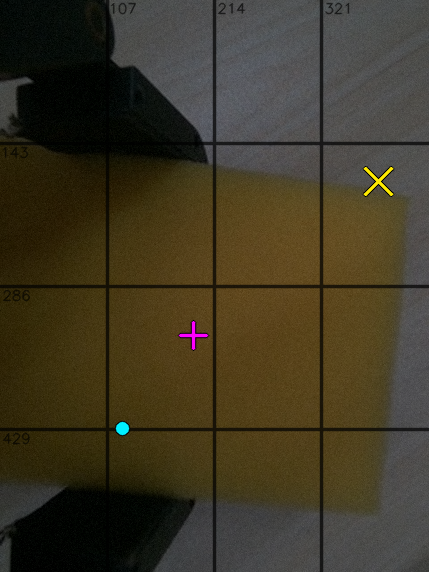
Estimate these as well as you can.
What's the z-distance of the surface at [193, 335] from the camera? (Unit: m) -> about 0.076 metres
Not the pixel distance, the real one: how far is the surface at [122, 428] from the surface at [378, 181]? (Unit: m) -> about 0.103 metres
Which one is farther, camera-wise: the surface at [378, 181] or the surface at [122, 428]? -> the surface at [378, 181]
